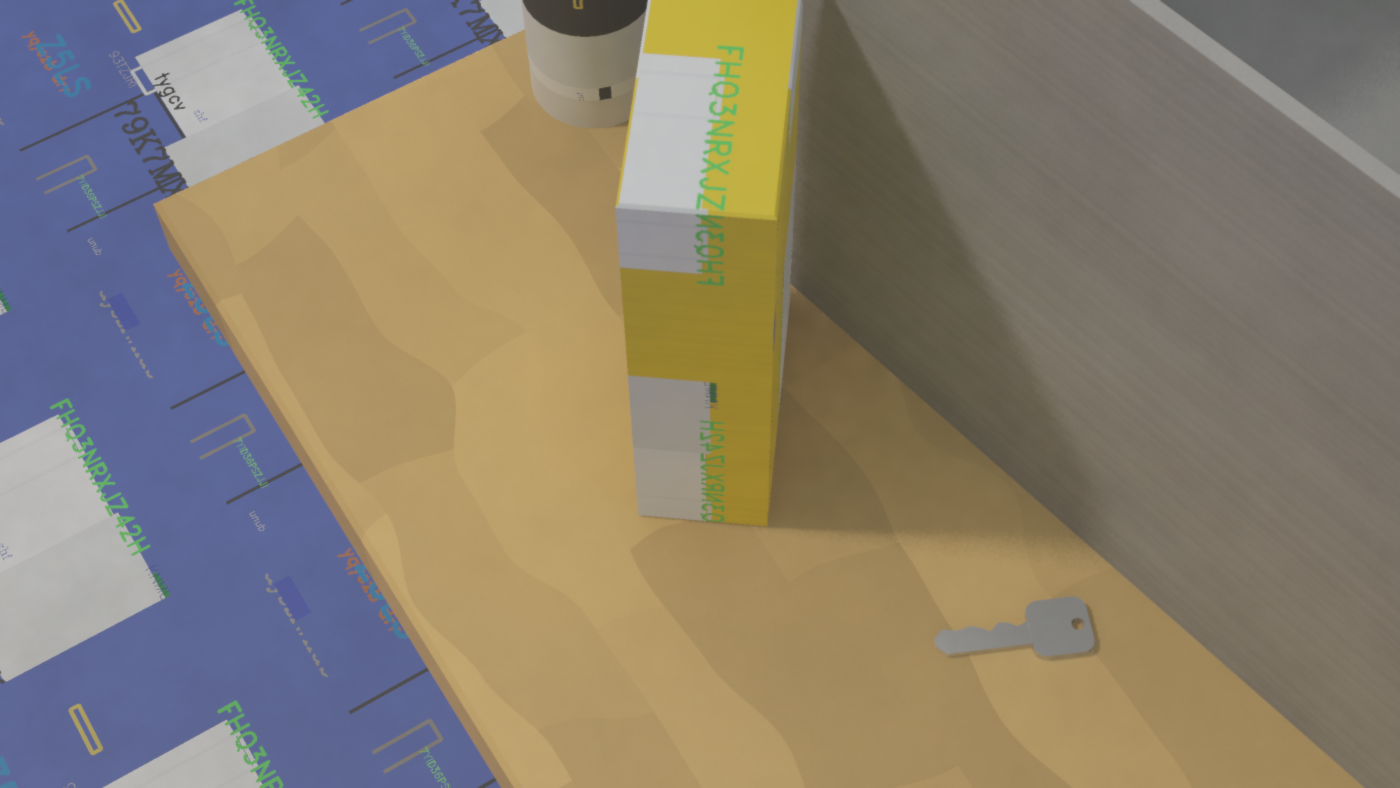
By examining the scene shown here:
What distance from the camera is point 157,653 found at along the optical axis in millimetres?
1378

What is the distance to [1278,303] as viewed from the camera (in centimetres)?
50.9

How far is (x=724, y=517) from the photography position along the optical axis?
2.168 feet

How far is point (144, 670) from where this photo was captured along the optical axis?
1371mm

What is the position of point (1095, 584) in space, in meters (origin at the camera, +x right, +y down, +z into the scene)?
(0.120, 0.058, 0.652)

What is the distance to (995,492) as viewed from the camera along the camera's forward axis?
0.669 m

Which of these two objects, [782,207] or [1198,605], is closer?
[782,207]

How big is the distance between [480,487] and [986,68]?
221mm

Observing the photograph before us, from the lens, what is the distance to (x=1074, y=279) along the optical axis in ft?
1.881

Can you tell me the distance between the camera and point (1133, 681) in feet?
2.082

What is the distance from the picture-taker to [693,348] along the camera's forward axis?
0.582 m

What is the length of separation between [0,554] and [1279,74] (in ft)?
3.165

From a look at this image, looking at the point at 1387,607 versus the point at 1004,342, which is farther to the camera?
the point at 1004,342

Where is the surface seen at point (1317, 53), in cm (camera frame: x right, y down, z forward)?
(21.8, -12.0, 75.9)

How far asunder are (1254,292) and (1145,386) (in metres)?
0.069

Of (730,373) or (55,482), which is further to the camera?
(55,482)

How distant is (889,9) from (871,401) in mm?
161
